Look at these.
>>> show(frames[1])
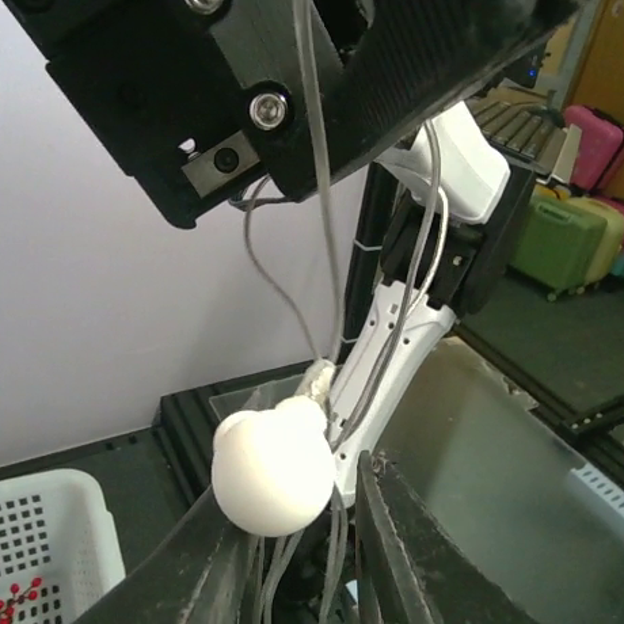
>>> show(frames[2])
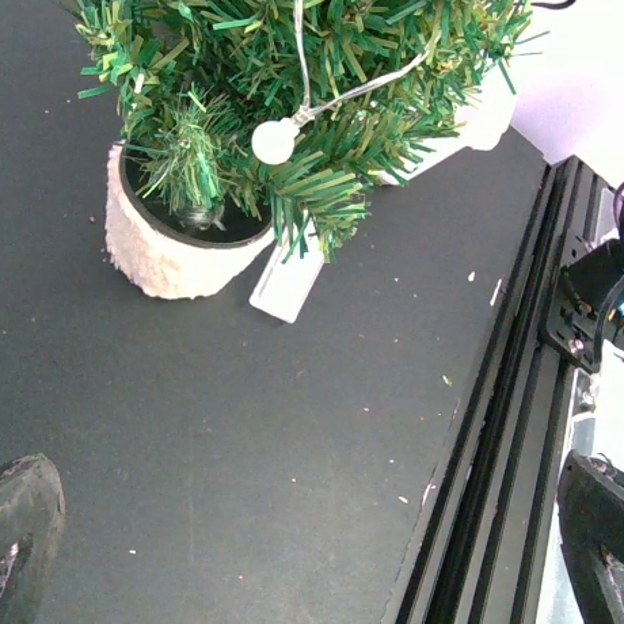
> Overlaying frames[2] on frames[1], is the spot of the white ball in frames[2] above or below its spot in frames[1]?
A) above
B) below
A
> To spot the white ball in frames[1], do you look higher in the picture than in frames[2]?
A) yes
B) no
B
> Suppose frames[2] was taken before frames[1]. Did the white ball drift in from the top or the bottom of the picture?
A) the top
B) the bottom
A
